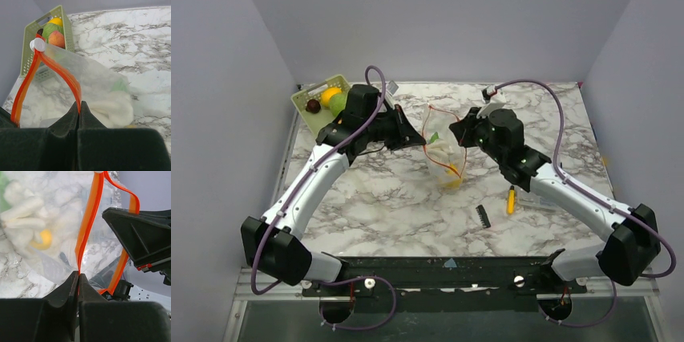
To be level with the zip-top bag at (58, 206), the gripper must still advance 32 centimeters.
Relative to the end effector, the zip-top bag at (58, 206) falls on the left.
